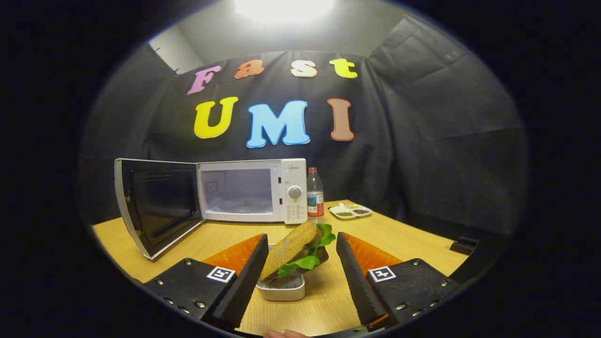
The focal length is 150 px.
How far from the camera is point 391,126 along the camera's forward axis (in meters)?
0.783

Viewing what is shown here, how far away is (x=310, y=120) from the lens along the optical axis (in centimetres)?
79.4

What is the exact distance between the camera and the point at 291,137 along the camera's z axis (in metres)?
0.781

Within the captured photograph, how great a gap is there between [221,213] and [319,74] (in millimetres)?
1076

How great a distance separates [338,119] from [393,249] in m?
0.780

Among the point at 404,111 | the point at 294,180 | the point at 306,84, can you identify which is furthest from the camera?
the point at 306,84

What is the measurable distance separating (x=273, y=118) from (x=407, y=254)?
2.862 feet

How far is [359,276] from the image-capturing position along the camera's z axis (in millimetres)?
67

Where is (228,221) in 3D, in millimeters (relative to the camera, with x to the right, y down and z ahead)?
(-285, 199, 505)

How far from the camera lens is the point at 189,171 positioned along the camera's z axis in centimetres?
39.7

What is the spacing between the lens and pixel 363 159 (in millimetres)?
836

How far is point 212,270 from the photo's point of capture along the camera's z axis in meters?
0.059

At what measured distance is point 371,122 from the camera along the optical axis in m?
0.827

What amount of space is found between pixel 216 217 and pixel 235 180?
0.558ft

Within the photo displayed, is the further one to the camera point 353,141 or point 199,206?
point 353,141

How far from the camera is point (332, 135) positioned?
2.660 feet

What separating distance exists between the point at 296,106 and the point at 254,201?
627 mm

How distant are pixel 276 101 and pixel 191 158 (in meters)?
0.641

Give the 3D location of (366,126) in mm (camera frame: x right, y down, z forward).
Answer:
(373, -336, 832)

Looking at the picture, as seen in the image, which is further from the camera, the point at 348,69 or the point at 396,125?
the point at 348,69

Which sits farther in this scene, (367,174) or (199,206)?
(367,174)

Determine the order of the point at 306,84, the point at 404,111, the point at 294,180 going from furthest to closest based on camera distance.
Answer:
the point at 306,84
the point at 404,111
the point at 294,180

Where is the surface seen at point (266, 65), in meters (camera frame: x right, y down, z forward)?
(-0.277, -0.901, 0.810)
